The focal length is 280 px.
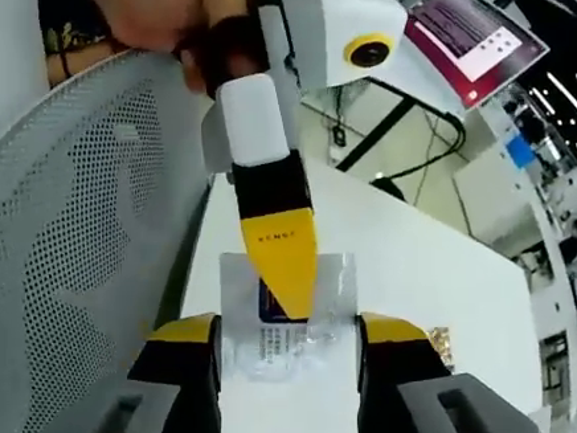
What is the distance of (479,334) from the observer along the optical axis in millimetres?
459

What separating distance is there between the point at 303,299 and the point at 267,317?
2.2 centimetres

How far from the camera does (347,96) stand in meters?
1.919

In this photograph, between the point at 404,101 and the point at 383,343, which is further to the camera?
the point at 404,101

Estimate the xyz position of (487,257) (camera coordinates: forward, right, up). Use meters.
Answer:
(0.641, 0.560, -0.128)

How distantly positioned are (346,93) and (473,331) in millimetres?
1892

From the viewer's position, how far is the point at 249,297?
0.127m

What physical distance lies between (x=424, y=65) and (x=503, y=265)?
67.1cm

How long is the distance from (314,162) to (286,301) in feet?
1.159

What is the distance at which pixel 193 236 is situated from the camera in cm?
30.1

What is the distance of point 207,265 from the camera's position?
27.4 centimetres

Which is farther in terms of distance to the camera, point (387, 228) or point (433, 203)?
point (433, 203)

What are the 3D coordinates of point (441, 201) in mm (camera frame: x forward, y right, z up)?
(2336, 1423, 114)

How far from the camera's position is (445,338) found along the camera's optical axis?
40.0 cm

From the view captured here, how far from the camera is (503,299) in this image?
1.952ft

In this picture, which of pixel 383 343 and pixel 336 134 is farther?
pixel 336 134

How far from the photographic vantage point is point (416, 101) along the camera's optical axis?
0.380 m

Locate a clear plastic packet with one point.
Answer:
(290, 346)
